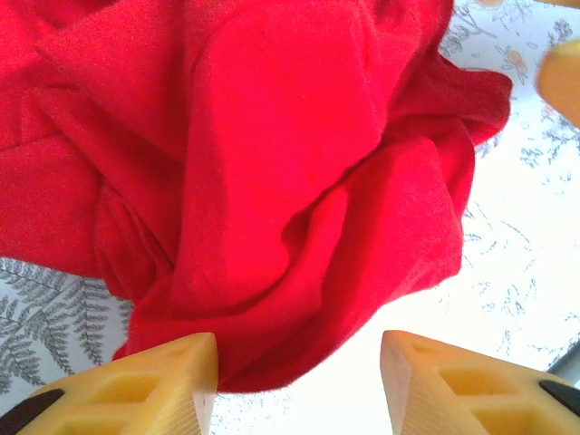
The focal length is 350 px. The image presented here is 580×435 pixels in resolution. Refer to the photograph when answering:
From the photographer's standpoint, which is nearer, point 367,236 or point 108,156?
point 367,236

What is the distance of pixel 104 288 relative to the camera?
17.7 cm

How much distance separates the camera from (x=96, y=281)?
0.581 ft

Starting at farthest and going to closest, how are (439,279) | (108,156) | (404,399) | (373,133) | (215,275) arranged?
(439,279), (108,156), (373,133), (215,275), (404,399)

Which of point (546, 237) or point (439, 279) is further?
point (546, 237)

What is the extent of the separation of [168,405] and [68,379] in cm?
2.3

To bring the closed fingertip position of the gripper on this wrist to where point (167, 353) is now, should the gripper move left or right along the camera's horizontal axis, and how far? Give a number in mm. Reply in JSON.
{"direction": "left", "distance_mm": 30}

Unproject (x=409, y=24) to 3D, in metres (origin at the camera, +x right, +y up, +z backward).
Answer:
(0.048, 0.079, -0.143)

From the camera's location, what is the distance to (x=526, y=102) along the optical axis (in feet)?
0.87

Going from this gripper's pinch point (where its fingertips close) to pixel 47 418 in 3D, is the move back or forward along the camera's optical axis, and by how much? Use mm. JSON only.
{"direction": "back", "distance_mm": 37}

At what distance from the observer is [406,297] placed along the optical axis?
211 millimetres

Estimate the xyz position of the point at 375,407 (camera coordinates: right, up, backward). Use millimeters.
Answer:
(46, -105, -194)

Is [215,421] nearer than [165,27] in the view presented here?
No

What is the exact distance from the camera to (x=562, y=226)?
0.814 feet

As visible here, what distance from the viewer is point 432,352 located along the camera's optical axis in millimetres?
76

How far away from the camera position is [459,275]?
22.2 cm

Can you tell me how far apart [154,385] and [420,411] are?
53mm

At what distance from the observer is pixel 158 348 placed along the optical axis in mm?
81

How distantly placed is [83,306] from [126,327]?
23 millimetres

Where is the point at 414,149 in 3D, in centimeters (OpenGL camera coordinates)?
(5.3, 3.0, -15.4)

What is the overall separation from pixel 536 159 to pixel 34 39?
328 mm

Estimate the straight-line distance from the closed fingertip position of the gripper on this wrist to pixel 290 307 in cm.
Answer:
1.9

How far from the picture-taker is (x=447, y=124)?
0.19 m

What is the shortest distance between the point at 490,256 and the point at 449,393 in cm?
19.7

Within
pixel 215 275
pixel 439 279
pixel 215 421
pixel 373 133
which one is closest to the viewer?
pixel 215 275

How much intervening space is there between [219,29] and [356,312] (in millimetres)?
98

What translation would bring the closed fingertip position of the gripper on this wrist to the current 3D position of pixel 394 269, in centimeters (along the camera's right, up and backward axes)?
(3.4, 1.6, -3.2)
